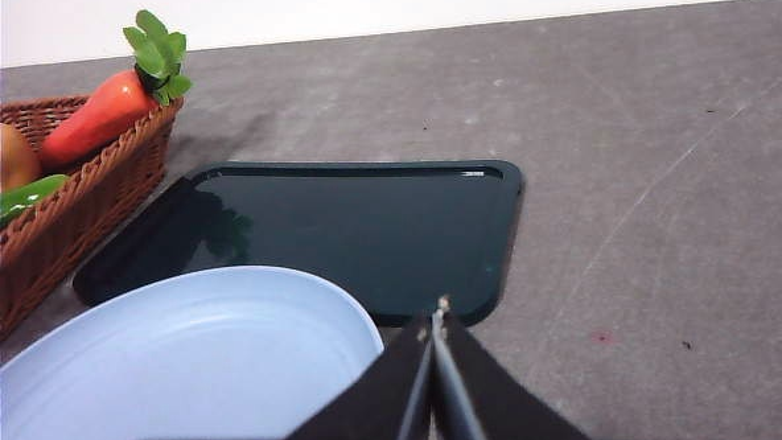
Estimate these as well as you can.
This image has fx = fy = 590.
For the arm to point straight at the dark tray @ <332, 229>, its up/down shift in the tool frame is 3 inches down.
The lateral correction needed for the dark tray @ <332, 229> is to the left.
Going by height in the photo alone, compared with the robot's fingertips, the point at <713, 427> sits lower.
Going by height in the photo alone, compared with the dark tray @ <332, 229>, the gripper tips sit lower.
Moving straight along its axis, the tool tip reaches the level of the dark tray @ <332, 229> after 10 inches.
